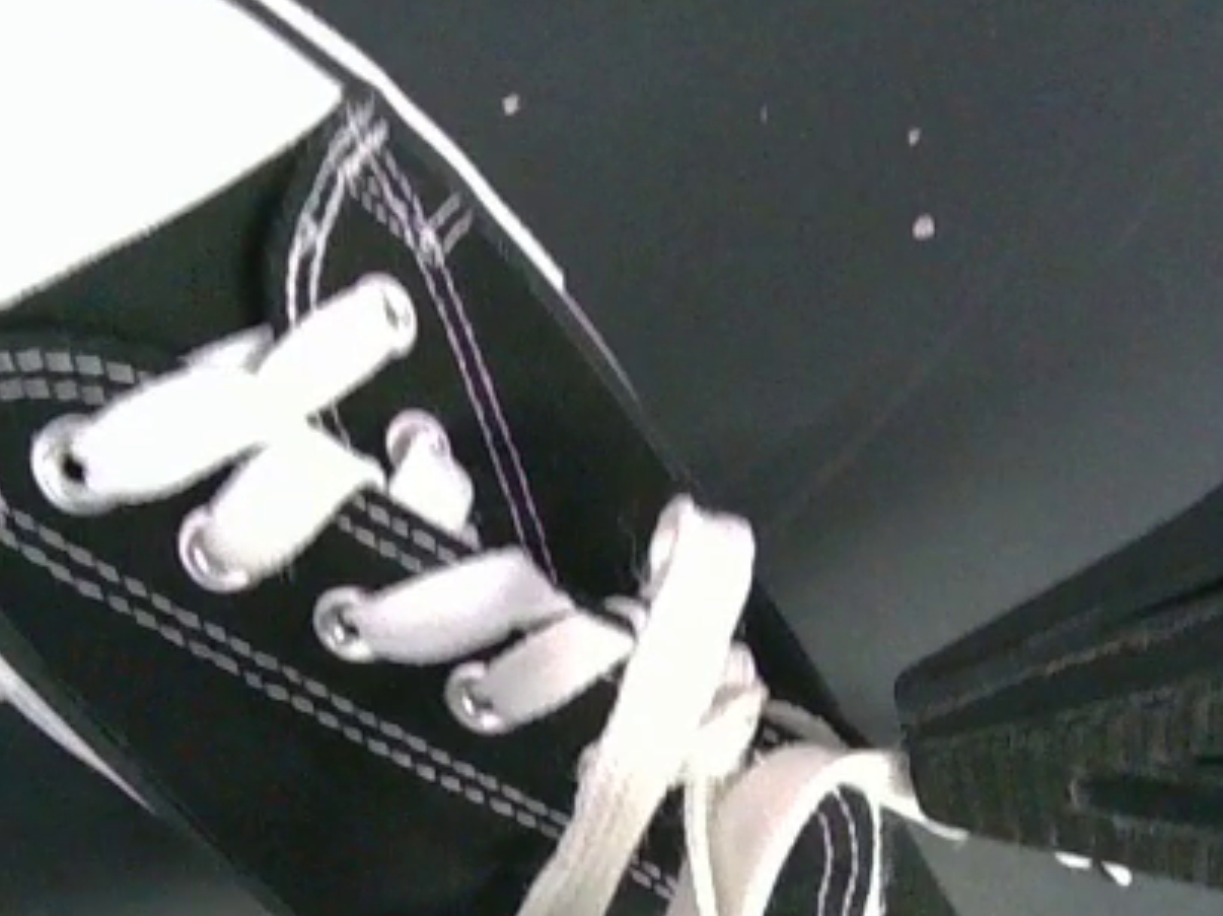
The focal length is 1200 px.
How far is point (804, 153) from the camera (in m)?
0.209
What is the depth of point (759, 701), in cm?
13.0
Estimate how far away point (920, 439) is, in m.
0.212
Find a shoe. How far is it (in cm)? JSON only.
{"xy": [162, 357], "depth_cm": 12.6}
